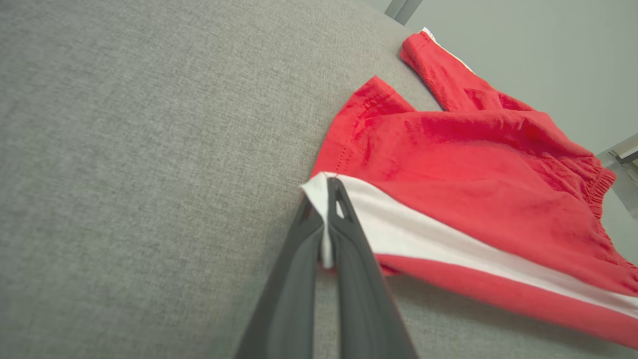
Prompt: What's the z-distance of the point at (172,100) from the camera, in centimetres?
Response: 12.2

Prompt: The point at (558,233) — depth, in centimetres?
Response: 21.2

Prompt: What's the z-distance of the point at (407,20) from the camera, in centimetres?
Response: 64.8

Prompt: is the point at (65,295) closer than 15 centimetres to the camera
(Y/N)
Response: Y.

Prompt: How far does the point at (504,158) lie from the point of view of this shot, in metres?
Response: 0.235

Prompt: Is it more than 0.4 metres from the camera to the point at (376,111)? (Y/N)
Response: N.

